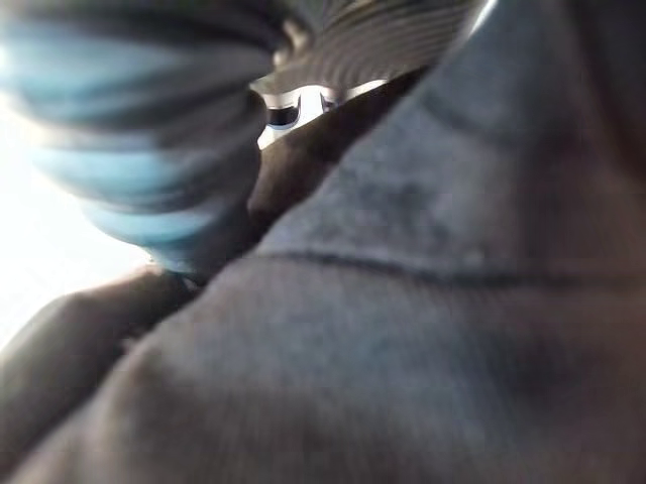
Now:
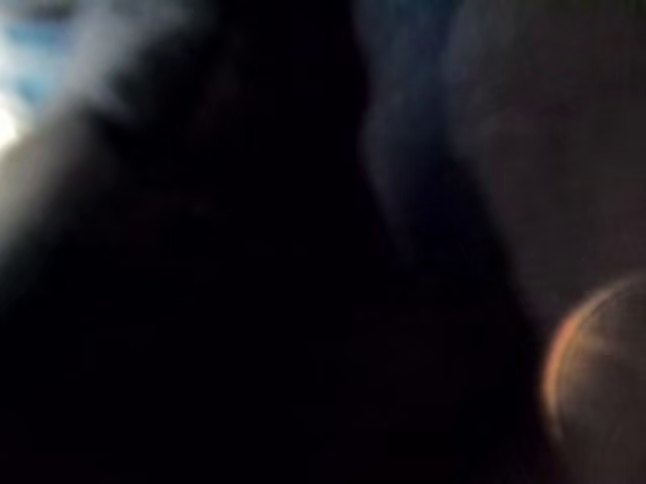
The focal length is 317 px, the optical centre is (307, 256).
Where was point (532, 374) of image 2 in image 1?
on the gripper
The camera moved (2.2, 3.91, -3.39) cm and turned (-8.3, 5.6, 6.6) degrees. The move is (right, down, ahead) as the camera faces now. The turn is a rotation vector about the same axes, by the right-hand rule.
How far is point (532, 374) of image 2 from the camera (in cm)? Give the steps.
Match in image 1: it moves with the camera, so can't triangulate
Estimated depth ≈ 10.6 cm
